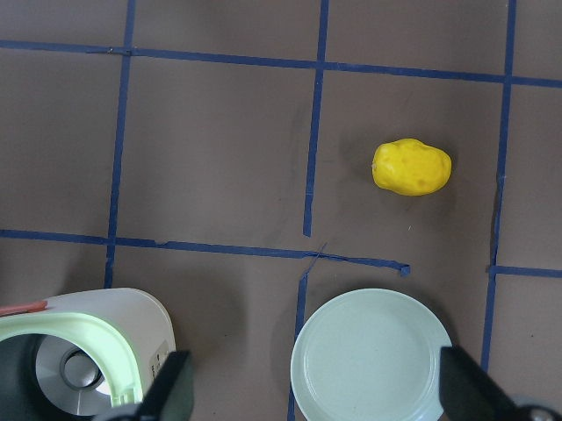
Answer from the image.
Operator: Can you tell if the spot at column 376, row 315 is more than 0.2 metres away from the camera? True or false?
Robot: true
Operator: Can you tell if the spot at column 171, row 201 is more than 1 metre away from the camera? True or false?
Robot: false
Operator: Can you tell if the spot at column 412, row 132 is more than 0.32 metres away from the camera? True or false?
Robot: true
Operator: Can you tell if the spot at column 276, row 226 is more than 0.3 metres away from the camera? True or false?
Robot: true
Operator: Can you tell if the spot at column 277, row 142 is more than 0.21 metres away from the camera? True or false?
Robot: true
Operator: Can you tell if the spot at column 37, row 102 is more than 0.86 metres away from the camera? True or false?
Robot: false
